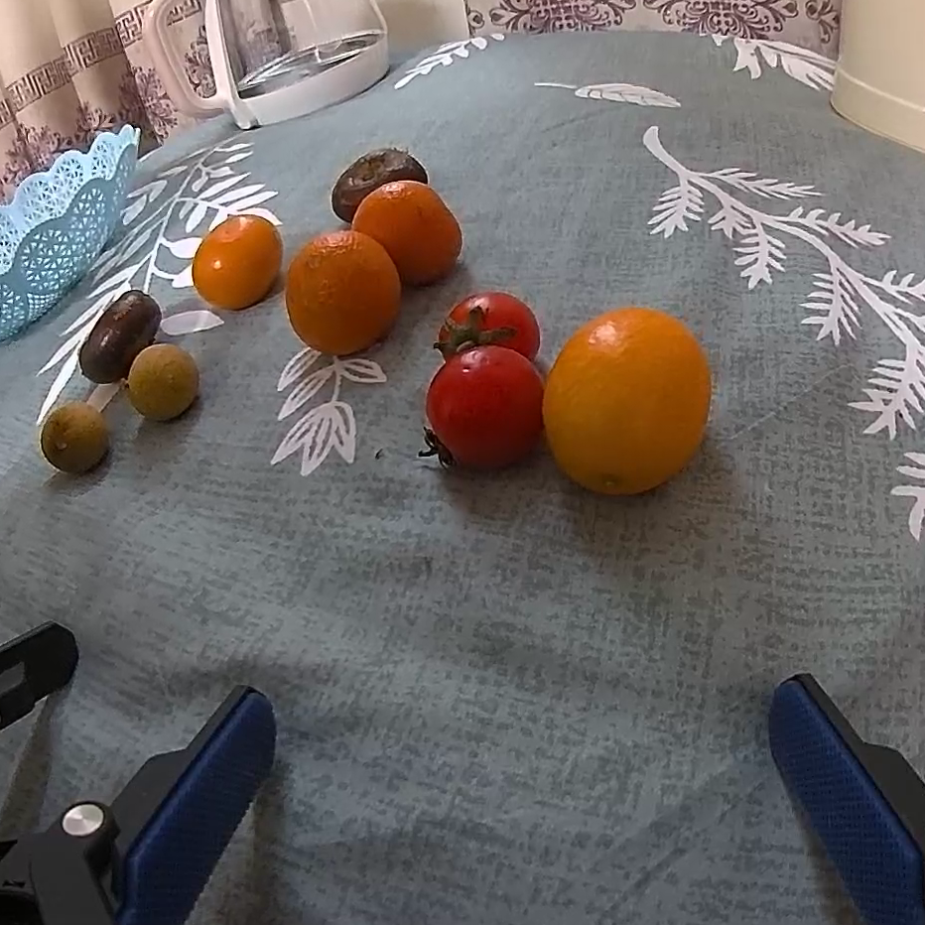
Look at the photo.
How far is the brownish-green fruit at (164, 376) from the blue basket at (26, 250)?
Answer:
Estimated: 0.164 metres.
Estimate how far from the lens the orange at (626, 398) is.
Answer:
Its depth is about 0.122 metres.
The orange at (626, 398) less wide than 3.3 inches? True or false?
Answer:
true
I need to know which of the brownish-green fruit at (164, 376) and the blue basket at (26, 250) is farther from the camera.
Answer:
The blue basket lies farther out.
